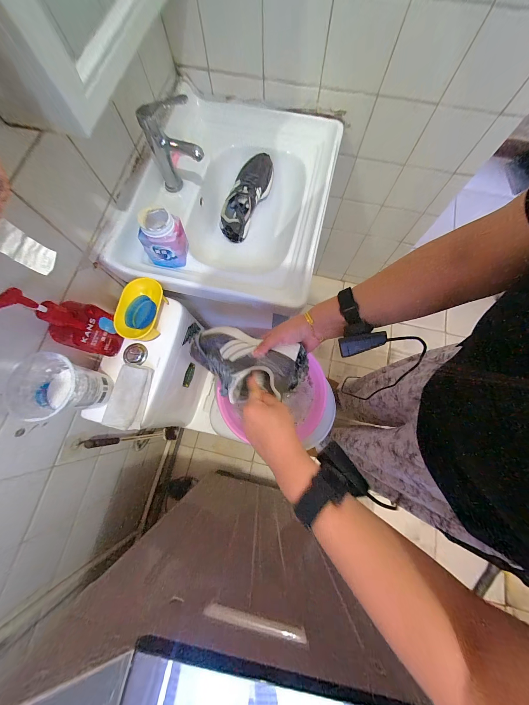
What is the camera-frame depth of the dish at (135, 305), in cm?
56.3
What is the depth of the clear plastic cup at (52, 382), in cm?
47.2
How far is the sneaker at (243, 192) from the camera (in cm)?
74.2
